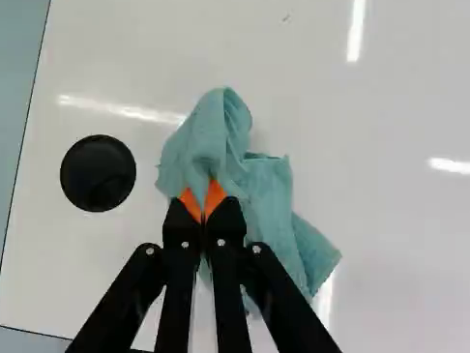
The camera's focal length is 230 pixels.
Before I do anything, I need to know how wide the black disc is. It measures about 8.5 centimeters.
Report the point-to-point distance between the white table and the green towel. Close to 24.3 centimeters.
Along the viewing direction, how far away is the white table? About 28.0 centimeters.
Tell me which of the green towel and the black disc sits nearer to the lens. Pretty sure it's the green towel.
